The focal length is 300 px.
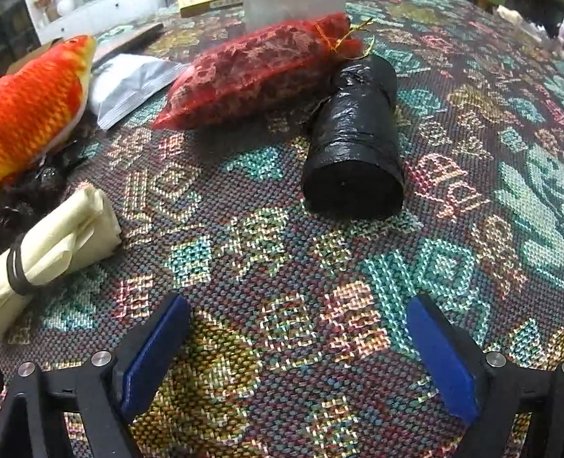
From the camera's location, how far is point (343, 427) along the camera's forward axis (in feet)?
0.282

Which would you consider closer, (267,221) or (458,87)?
(267,221)

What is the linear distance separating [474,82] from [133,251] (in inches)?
11.73

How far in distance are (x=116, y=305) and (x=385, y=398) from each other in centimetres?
11.8

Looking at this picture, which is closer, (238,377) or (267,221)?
(238,377)

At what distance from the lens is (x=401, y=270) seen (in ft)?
0.387

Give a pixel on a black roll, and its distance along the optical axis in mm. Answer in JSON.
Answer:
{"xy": [354, 152], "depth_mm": 110}

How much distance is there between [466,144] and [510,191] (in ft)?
0.143

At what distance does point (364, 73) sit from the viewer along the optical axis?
142mm

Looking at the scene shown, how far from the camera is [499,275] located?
0.109 metres

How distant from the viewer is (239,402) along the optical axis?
94 millimetres

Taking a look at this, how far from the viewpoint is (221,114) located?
0.488 feet

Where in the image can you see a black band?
[17,272]

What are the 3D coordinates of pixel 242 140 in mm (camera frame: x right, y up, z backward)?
(-24, 52, -169)

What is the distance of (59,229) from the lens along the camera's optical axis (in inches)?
4.19

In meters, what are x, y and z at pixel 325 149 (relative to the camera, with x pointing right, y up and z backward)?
(0.018, 0.033, -0.119)

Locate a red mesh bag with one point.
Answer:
[258,69]

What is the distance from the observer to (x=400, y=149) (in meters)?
0.158

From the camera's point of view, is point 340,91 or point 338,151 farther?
point 340,91

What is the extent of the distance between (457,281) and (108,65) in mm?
320

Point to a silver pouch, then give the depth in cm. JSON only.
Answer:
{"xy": [128, 85], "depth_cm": 19.1}
